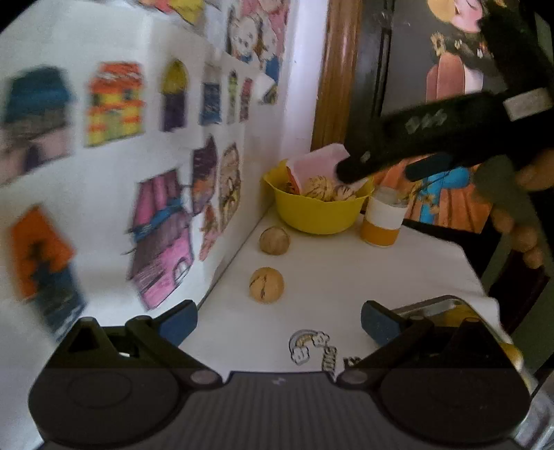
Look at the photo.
Need depth of the spot at pixel column 434, row 51 from the camera. Reply in plain English.
=> About 538 millimeters.
Depth reading at the spot at pixel column 204, row 359? Reply in plain English.
=> Roughly 241 millimeters.
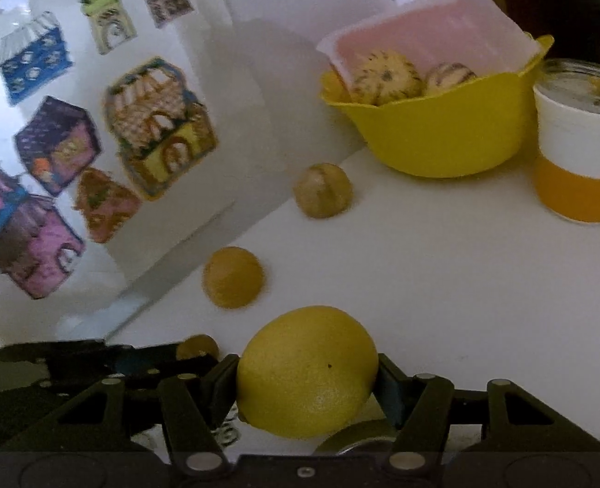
Need depth of the spot at pixel column 61, row 283 from the camera. Reply in plain English.
=> About 236 millimeters.
Depth reading at the spot at pixel column 136, row 7? Reply in plain English.
=> Roughly 204 millimeters.
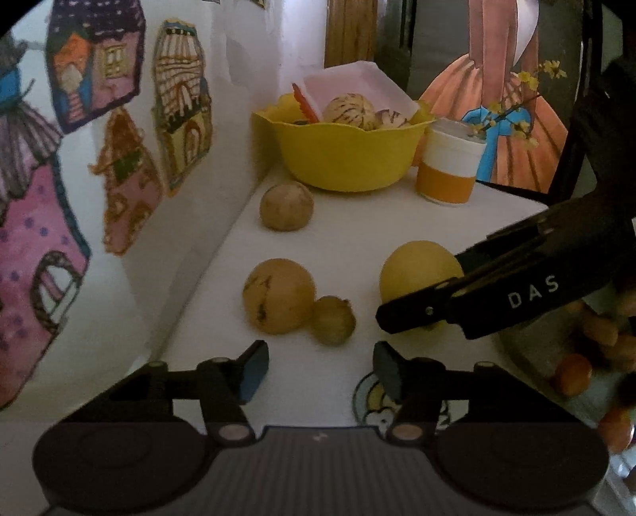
Need depth of the spot at pixel column 412, row 32 from the camera. Reply in plain English.
=> About 469 millimeters.
Depth reading at the spot at pixel column 123, row 303? Reply in plain English.
=> Roughly 105 millimeters.
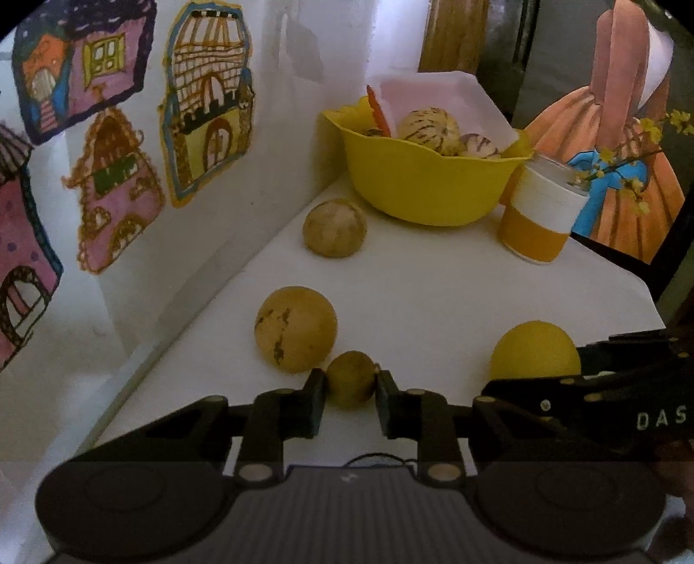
Need depth of the spot at pixel column 189, row 400 from the camera. Reply in plain English.
=> About 149 millimeters.
Depth reading at the spot at pixel column 518, row 452? Reply in plain English.
=> Roughly 61 millimeters.
